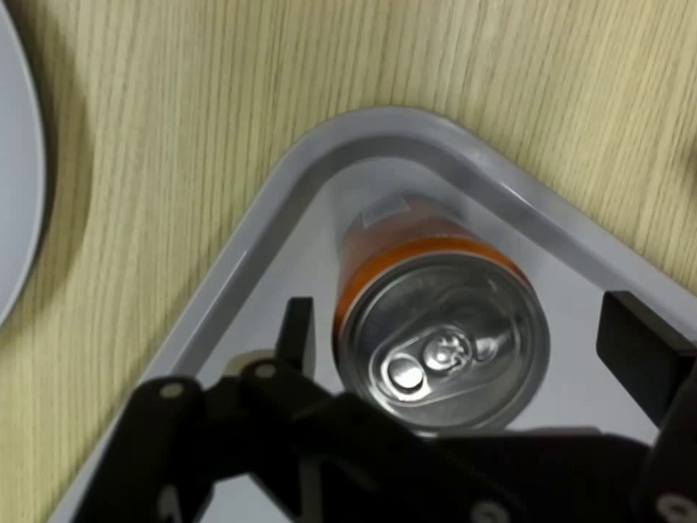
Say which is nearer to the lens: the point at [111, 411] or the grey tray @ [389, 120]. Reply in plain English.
the grey tray @ [389, 120]
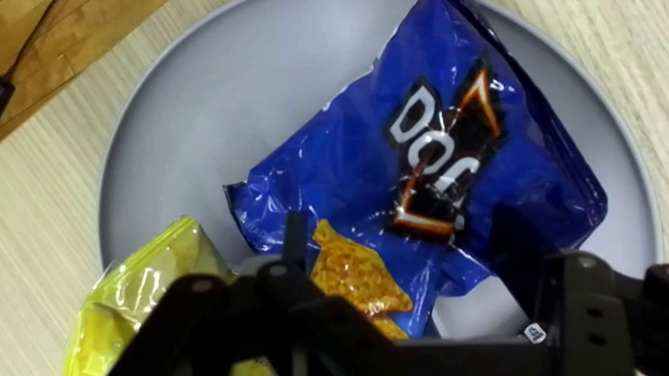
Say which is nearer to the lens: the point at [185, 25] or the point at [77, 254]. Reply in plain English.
the point at [185, 25]
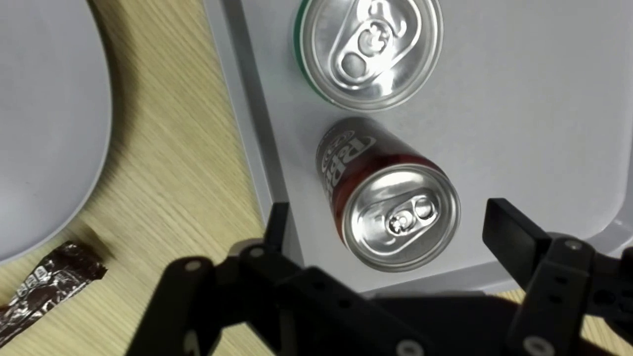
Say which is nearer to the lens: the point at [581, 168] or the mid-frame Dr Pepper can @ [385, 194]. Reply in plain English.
the mid-frame Dr Pepper can @ [385, 194]
